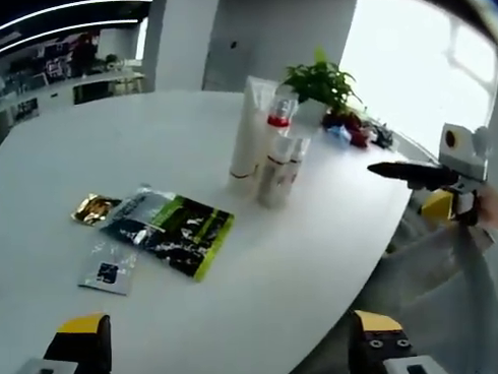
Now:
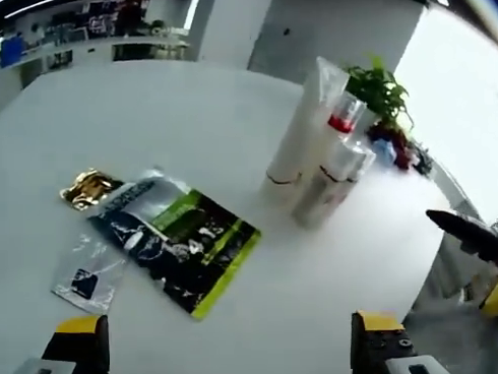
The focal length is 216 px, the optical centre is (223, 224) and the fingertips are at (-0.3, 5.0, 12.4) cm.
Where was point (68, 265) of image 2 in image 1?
[91, 264]
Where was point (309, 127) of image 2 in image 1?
[254, 129]
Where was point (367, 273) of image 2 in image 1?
[331, 232]
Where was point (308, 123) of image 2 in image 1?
[252, 126]
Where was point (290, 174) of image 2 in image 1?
[247, 168]
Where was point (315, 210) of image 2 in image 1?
[273, 192]
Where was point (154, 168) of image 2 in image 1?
[143, 185]
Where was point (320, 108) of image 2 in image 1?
[258, 113]
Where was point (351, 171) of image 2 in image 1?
[292, 153]
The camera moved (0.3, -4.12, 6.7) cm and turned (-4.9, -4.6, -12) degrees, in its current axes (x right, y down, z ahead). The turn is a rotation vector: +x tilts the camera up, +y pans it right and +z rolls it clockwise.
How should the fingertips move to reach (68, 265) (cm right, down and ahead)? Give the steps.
In image 1: (91, 264)
Lens distortion: too large to triangulate
Estimated depth ~ 15.6 cm
Right of the camera ~ -14.1 cm
Down from the camera ~ 3.7 cm
Offset = (right, down, depth) - fingertips = (-14.1, 3.7, 15.6) - (-0.3, 5.0, 12.4) = (-13.8, -1.3, 3.2) cm
If I closed now, would that point be between the fingertips? no
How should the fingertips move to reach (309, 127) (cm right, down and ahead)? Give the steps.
In image 1: (254, 129)
Lens distortion: too large to triangulate
Estimated depth ~ 19.2 cm
Right of the camera ~ 8.8 cm
Down from the camera ~ -10.0 cm
Offset = (right, down, depth) - fingertips = (8.8, -10.0, 19.2) - (-0.3, 5.0, 12.4) = (9.1, -15.0, 6.8) cm
If I closed now, would that point be between the fingertips? no
